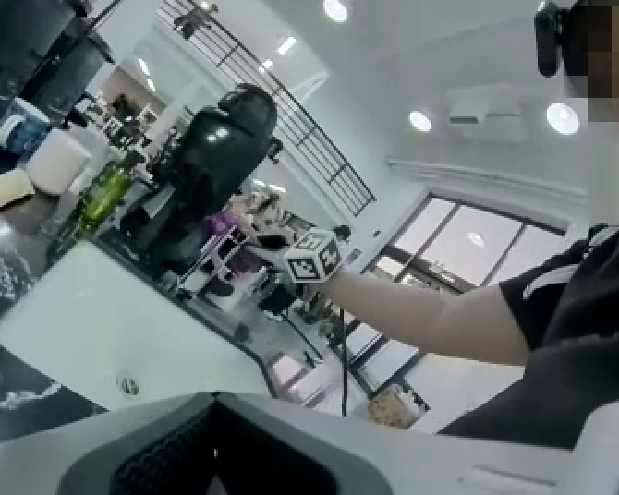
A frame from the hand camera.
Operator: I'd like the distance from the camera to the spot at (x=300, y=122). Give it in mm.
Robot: 5967
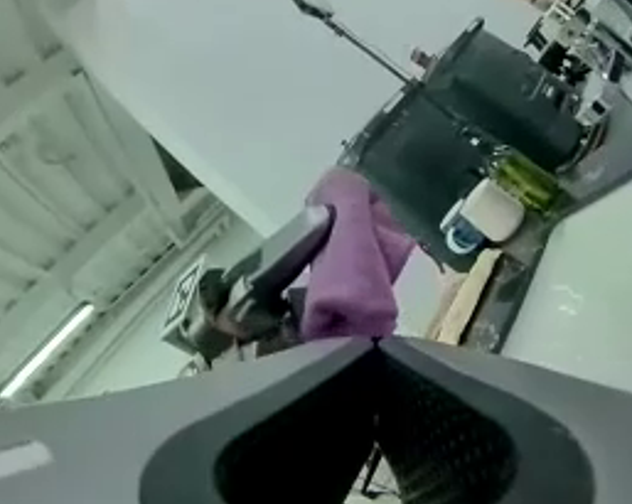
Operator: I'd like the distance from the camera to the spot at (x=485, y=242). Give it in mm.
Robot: 693
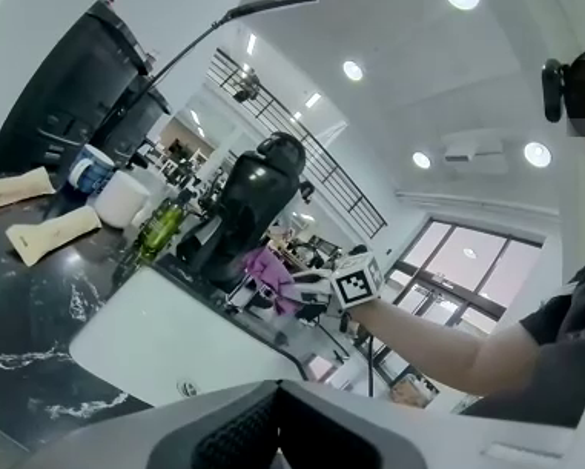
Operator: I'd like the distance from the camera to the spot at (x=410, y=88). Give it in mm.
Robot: 4223
